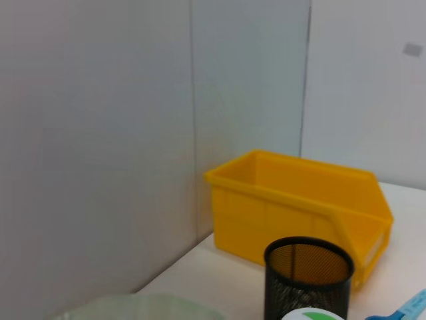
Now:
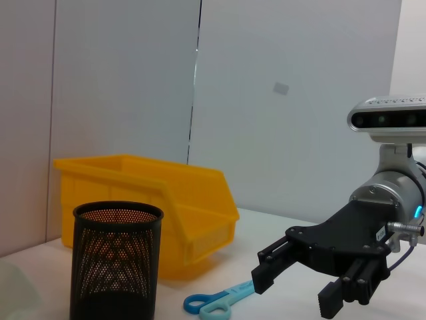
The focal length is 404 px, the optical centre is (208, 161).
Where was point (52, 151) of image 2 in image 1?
[197, 161]
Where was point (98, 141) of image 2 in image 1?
[231, 139]
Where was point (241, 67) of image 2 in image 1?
[365, 27]
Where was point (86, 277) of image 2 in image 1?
out of view
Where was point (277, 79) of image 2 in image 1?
[408, 38]
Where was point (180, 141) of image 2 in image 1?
[295, 113]
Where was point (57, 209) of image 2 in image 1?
[204, 212]
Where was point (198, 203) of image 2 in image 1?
[345, 202]
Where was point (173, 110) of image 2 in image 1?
[289, 83]
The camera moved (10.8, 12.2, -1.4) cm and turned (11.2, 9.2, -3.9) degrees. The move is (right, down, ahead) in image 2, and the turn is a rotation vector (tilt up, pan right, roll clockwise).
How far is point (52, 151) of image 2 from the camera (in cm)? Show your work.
In image 1: (197, 161)
Lens distortion: small
Without the rotation = (197, 161) rotated by (-11.2, -9.2, 3.9) degrees = (127, 239)
Disparity in y = 239 - 151 = 88 px
Pixels from centre = 239 - 161 = 78 px
Depth = (focal length * move down - pixels from centre * move ahead) / disparity = (404 * 12.2 - 78 * (-1.4)) / 88 = (4928.8 - (-109.2)) / 88 = 5038 / 88 = 57.2 cm
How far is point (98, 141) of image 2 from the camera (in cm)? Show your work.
In image 1: (231, 139)
Lens distortion: small
Without the rotation = (231, 139) rotated by (-11.2, -9.2, 3.9) degrees = (164, 218)
Disparity in y = 218 - 141 = 77 px
Pixels from centre = 218 - 161 = 57 px
Depth = (focal length * move down - pixels from centre * move ahead) / disparity = (404 * 12.2 - 57 * (-1.4)) / 77 = (4928.8 - (-79.8)) / 77 = 5008.6 / 77 = 65.0 cm
